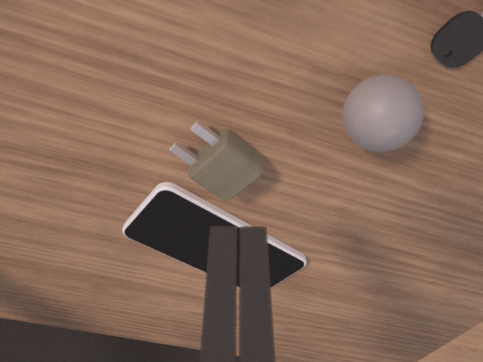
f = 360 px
What's the depth of the ball near column 383, row 112 in this frame?
(A) 1.34 m
(B) 0.18 m
(C) 0.35 m
(D) 0.69 m
B

By how much should the gripper move forward to bring its tips level with the spot at pixel column 200, row 138?
(A) 0.11 m
(B) 0.17 m
(C) 0.07 m
A

Where is the ball near column 383, row 112 left-right relative to the gripper fingers, and how far?
(A) left: 0.07 m
(B) right: 0.07 m
B

From the fingertips, how far forward (along the gripper axis) is the phone near column 187, row 231?
(A) 0.06 m
(B) 0.10 m
B

